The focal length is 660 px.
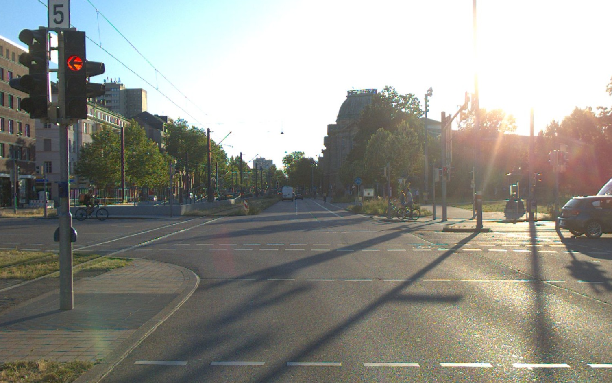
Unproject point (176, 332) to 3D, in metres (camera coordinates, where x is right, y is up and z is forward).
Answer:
(-1.45, -1.50, 7.36)

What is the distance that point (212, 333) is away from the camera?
284 inches

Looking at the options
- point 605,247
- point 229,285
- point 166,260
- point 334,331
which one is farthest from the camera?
point 605,247

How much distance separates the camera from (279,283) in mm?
11265

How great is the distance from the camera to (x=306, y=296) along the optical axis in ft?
32.4

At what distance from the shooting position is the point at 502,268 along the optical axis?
1367 centimetres

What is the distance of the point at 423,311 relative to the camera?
342 inches

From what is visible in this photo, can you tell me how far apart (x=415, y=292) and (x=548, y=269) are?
459cm

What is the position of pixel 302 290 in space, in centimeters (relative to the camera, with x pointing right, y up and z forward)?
(-6, -153, 1062)

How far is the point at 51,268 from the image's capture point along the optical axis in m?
14.0

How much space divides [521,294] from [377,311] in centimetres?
283

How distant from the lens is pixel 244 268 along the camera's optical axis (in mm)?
13526

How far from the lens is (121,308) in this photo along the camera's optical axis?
28.8 feet

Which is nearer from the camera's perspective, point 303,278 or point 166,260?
point 303,278

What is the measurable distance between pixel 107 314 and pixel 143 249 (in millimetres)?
10563

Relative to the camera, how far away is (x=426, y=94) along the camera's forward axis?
73188 mm

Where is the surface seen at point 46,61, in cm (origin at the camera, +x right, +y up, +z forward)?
(-332, 159, 850)

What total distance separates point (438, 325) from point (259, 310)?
95.0 inches

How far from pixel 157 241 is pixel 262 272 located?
31.7ft

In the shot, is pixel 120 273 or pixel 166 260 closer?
pixel 120 273

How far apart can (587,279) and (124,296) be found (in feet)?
27.0

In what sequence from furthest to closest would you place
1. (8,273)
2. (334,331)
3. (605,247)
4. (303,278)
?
(605,247) → (8,273) → (303,278) → (334,331)

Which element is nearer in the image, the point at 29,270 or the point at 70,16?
the point at 70,16
